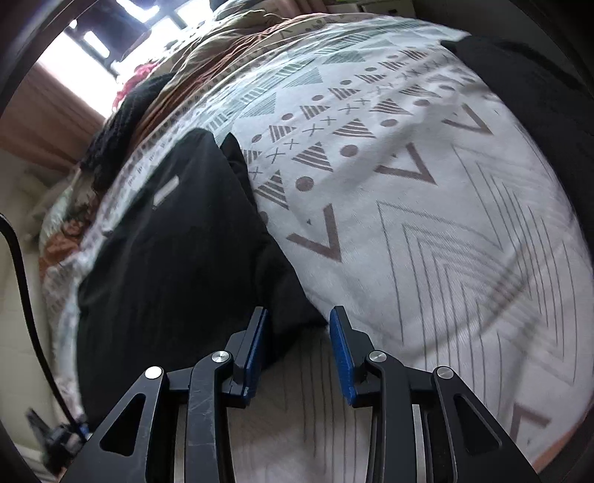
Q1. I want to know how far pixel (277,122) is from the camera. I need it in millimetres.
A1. Around 246 millimetres

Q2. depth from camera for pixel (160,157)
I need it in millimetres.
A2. Around 415 millimetres

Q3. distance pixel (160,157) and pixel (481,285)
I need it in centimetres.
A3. Around 57.7 centimetres

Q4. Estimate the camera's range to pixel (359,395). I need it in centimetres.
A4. Around 6.4 centimetres

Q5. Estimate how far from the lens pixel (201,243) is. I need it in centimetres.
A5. Around 16.3 centimetres

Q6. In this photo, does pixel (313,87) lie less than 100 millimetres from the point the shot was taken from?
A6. No

